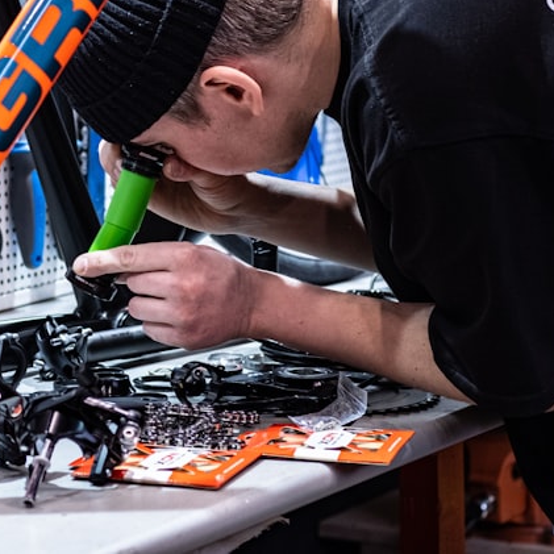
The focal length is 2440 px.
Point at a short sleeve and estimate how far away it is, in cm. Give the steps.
Location: (492, 263)
Edge pixels: (458, 142), (534, 413)
Size in the image = sqrt((534 - 458)**2 + (413 - 142)**2) = 281 px
True size ~ 22.3 cm
Depth = focal length * true size / size in the image = 2440 * 22.3 / 281 = 193.6 cm
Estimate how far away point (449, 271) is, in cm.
193.6
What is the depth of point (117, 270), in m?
2.081
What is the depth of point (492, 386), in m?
1.958
